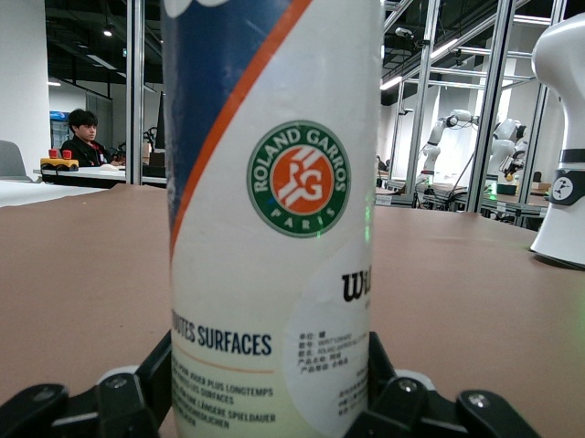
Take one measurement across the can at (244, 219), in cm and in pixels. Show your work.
Physical size: about 6.2 cm
Endpoints: (170, 219), (371, 219)
Size in the image = 371 - 170 = 201 px
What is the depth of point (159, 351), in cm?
13.1
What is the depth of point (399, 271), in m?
0.464
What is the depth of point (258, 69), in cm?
9.1
